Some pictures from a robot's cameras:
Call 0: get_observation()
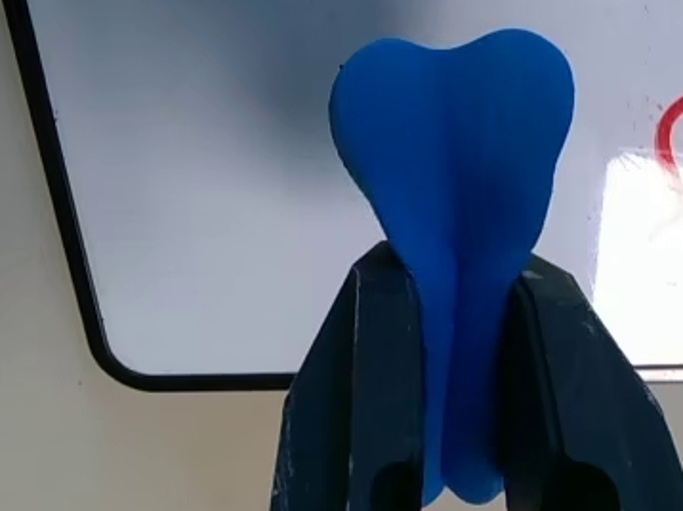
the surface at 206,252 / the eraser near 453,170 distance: 10cm
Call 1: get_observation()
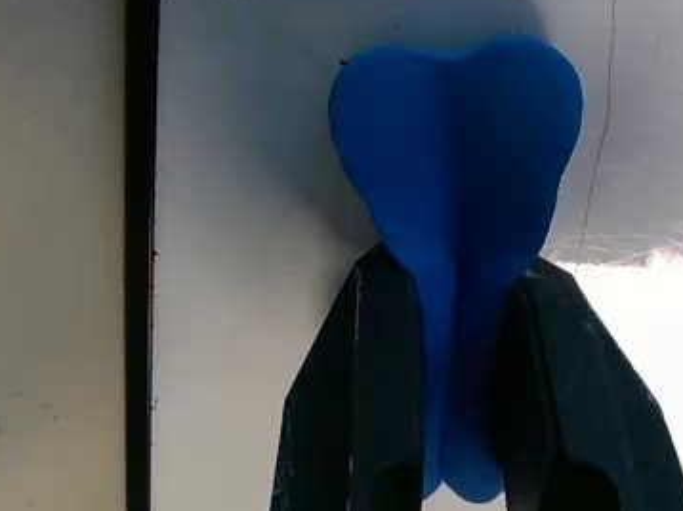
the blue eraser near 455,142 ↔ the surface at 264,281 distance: 5cm
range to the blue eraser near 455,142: 10cm
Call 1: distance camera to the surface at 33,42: 11cm
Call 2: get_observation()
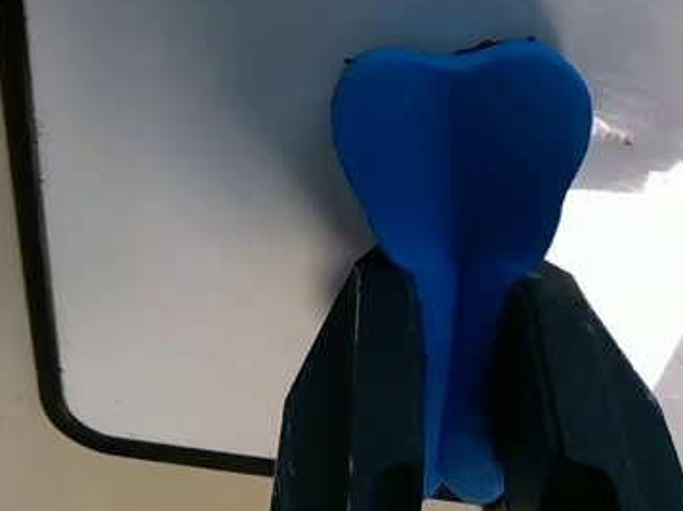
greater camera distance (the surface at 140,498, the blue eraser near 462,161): the surface at 140,498
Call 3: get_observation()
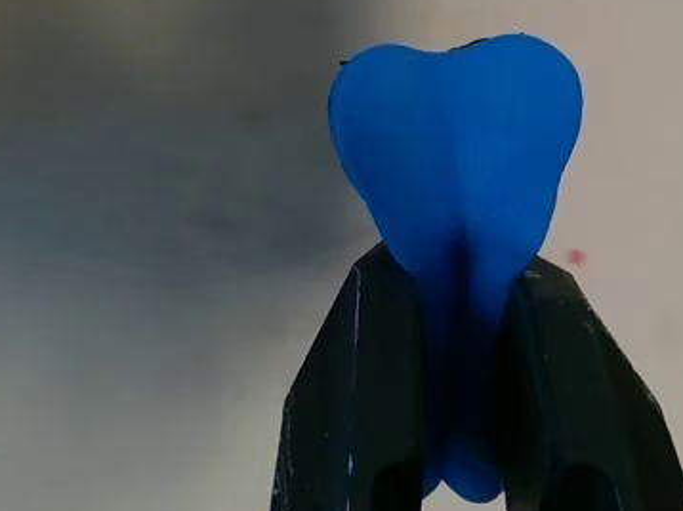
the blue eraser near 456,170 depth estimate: 10cm
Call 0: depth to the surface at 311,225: 18cm
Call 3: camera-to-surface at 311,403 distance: 9cm
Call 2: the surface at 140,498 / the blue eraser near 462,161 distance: 12cm
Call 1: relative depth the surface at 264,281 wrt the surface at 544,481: 5cm
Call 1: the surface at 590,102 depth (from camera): 12cm
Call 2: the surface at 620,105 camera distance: 12cm
